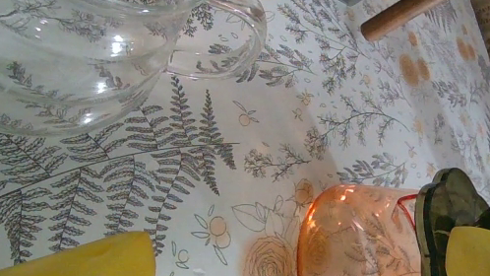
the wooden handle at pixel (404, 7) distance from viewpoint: 32.5 cm.
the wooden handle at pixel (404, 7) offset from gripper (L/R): 9.3 cm to the right.
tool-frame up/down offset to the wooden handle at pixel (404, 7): 0.5 cm up.
